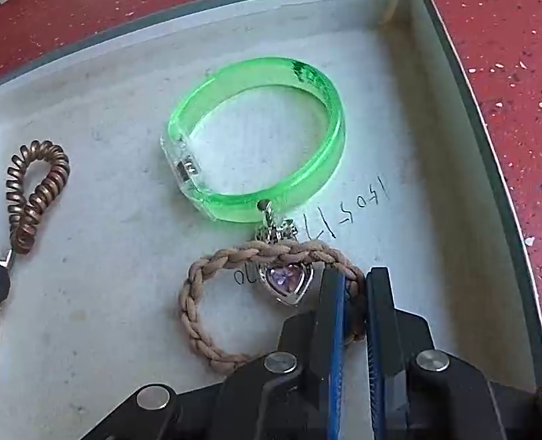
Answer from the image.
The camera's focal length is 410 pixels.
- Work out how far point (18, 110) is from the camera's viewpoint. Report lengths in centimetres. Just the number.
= 23.0
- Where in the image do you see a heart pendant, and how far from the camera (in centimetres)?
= (286, 284), 13.6 centimetres
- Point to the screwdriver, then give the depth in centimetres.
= screwdriver not visible
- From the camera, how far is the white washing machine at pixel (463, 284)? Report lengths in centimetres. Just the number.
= not in view
